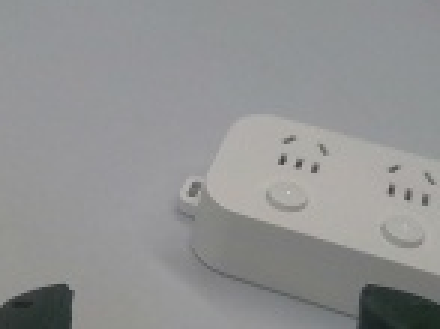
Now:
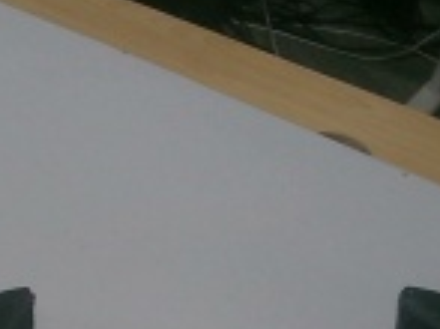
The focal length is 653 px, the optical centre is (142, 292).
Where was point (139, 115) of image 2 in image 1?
[405, 22]
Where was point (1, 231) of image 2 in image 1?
[287, 87]
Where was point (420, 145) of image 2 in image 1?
out of view
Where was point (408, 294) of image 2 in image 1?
on the gripper
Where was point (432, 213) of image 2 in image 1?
out of view
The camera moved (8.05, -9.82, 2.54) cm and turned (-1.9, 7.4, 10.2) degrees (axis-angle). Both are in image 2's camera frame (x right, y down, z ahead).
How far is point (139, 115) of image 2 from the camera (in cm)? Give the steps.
In image 1: (405, 22)
Lens distortion: small
Without the rotation = (405, 22) rotated by (1.9, -7.4, -10.2) degrees = (263, -27)
Shift in y = -27 − 115 = -142 px
Pixels from centre = -27 − 292 = -319 px
Depth = (focal length × move down − pixels from centre × move ahead) ÷ shift = (653 × (-9.82) − (-319) × 2.54) ÷ (-142) = (-6412.46 − (-810.26)) ÷ (-142) = -5602.2 ÷ (-142) = 39.5 cm
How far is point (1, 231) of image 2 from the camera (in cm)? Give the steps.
In image 1: (287, 87)
Lens distortion: small
Without the rotation = (287, 87) rotated by (1.9, -7.4, -10.2) degrees = (162, 52)
Shift in y = 52 − 231 = -179 px
Pixels from centre = 52 − 292 = -240 px
Depth = (focal length × move down − pixels from centre × move ahead) ÷ shift = (653 × (-9.82) − (-240) × 2.54) ÷ (-179) = (-6412.46 − (-609.6)) ÷ (-179) = -5802.86 ÷ (-179) = 32.4 cm
